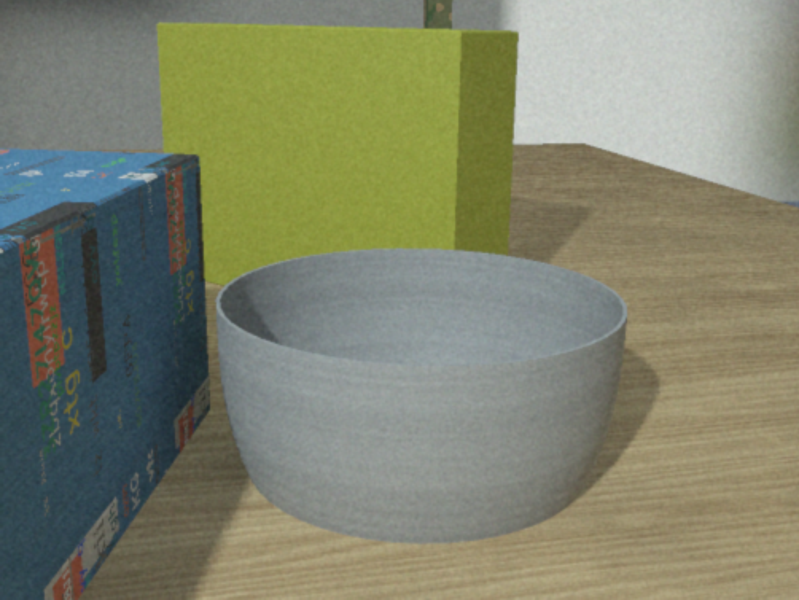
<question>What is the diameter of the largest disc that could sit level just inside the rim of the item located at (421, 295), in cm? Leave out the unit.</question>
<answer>11</answer>
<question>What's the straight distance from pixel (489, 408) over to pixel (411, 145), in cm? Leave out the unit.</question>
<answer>17</answer>
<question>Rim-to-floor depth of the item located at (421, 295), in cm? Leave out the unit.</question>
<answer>4</answer>
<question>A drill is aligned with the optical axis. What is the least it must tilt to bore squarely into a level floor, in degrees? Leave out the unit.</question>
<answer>73</answer>
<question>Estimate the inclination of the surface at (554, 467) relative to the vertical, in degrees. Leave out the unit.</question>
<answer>10</answer>
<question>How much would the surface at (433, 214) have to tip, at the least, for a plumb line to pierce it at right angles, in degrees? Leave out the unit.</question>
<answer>90</answer>
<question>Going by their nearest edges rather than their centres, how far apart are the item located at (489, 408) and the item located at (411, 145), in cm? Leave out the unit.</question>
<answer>5</answer>
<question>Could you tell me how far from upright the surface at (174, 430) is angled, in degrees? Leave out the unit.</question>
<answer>0</answer>
